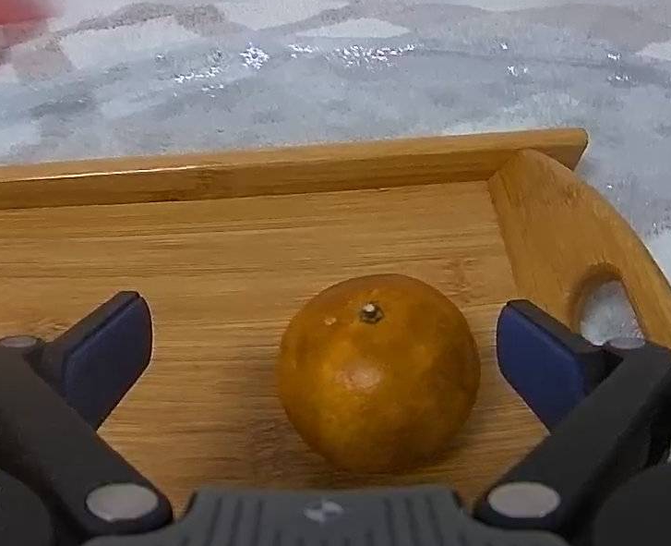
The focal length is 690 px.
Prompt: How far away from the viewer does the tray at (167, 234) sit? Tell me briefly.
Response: 269 mm from the camera.

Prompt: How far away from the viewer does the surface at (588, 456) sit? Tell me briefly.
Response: 70 mm from the camera.

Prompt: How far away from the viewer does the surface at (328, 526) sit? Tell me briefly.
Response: 60 mm from the camera.

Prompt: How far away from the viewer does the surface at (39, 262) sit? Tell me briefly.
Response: 261 mm from the camera.

